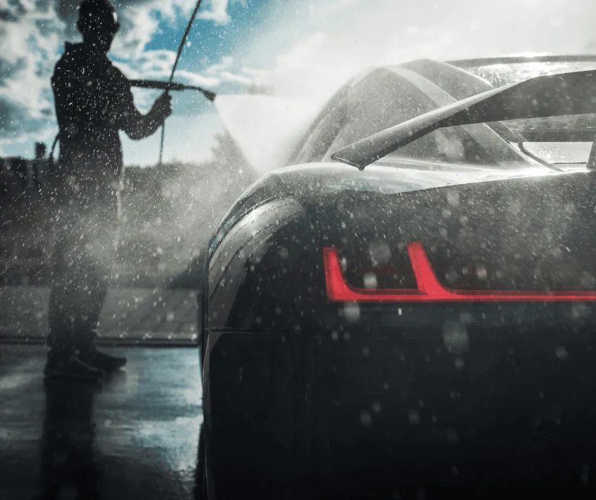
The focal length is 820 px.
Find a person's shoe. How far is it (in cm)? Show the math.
Pixel: (71, 368)
Endpoints: (47, 363), (104, 374)
Apparent size = sqrt((104 - 47)^2 + (374 - 363)^2) = 58 px
True size: about 26.0 cm
Depth = focal length * true size / apparent size = 820 * 26.0 / 58 = 367.6 cm
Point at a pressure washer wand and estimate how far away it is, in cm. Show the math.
Pixel: (171, 87)
Endpoints: (129, 80), (216, 94)
Apparent size = sqrt((216 - 129)^2 + (94 - 80)^2) = 88 px
True size: about 46.8 cm
Depth = focal length * true size / apparent size = 820 * 46.8 / 88 = 436.1 cm
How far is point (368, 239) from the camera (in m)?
1.936
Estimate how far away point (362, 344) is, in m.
1.900
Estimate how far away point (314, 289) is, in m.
1.924
